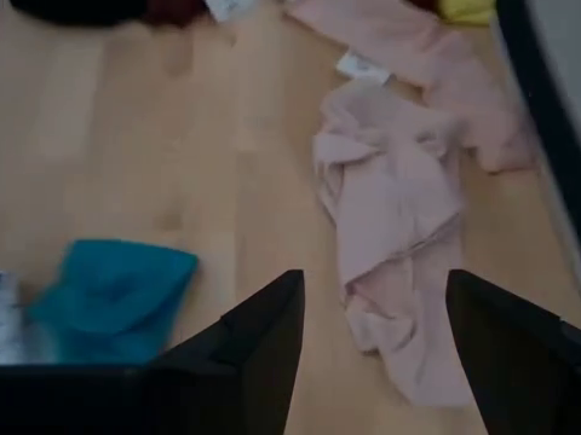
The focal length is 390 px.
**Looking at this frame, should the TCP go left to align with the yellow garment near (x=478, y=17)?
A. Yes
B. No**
B. No

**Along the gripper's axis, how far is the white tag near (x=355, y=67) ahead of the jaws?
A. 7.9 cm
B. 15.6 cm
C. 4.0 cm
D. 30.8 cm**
D. 30.8 cm

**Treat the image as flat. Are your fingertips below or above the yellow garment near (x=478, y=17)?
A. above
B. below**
B. below

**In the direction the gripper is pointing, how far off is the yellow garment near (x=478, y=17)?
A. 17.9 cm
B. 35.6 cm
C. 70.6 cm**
B. 35.6 cm

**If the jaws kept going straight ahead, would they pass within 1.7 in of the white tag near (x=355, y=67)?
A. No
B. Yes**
A. No

